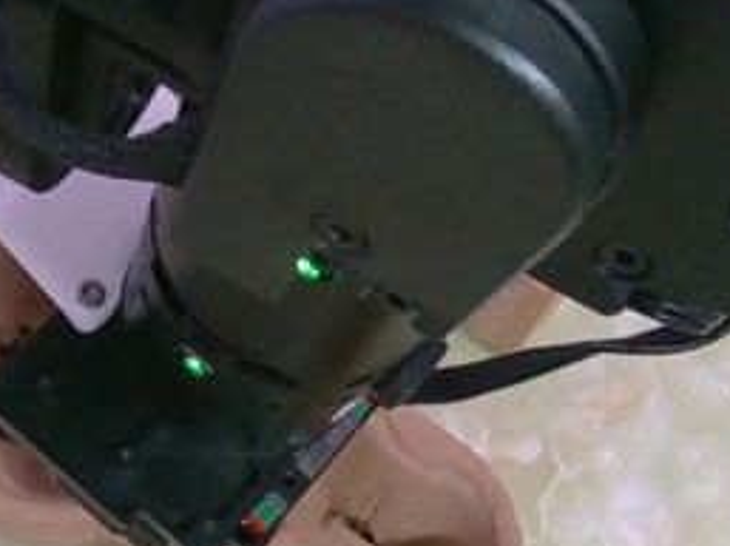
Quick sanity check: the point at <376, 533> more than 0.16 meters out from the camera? yes
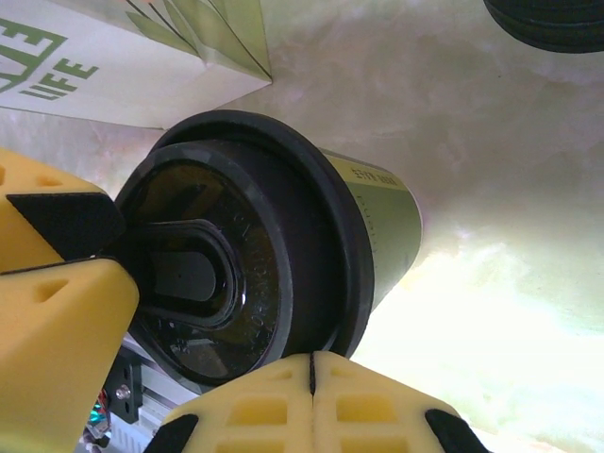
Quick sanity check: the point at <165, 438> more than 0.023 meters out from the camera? yes
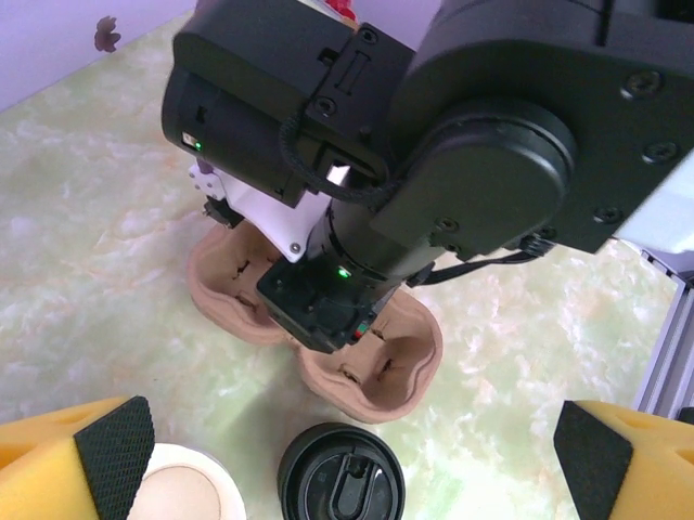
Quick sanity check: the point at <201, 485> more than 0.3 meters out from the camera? no
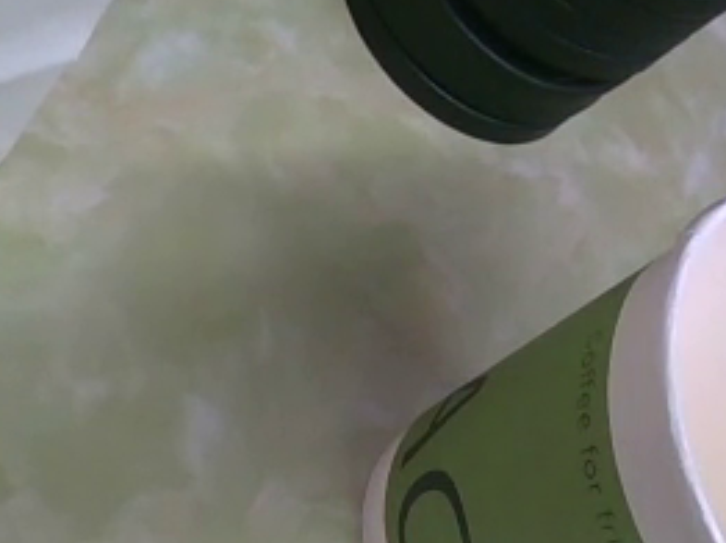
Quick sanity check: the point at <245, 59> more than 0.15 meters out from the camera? yes
